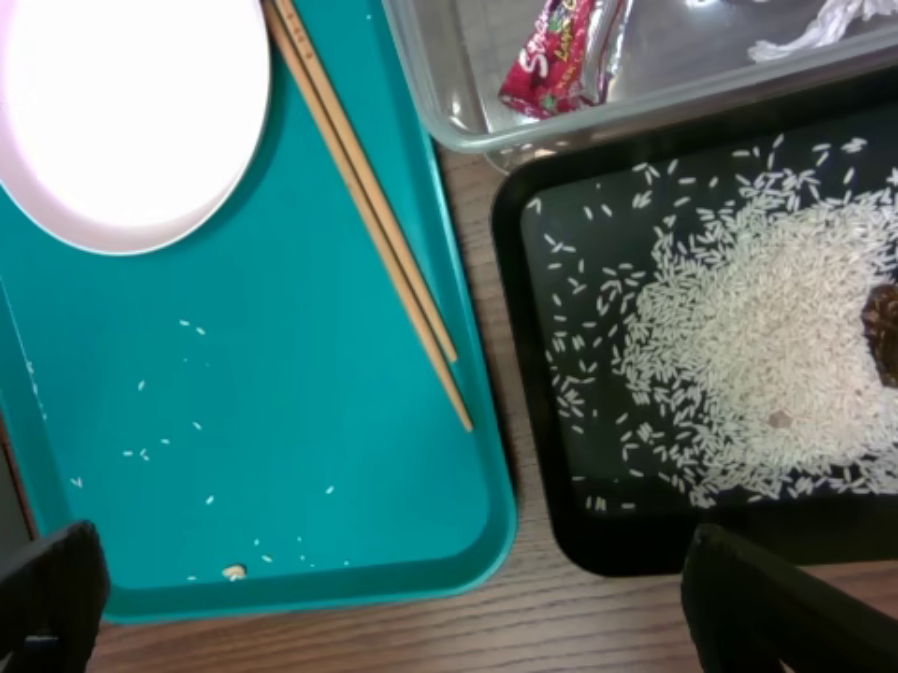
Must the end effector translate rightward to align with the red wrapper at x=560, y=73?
Yes.
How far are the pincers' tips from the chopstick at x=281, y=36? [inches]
11.2 in.
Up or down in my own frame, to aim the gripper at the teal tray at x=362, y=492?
Down.
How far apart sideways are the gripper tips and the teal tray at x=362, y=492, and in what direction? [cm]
Left by 1.7 cm.
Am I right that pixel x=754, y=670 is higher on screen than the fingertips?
No.
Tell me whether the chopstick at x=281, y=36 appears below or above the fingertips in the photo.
Above.
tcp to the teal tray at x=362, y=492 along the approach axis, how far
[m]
0.196 m.
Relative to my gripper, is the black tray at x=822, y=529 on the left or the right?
Right.
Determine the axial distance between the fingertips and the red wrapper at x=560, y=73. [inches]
8.4 in.
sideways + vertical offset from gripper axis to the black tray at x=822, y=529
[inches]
Right by 7.5 in / down by 4.7 in.
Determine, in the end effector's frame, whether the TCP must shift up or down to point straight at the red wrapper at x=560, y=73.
Up.
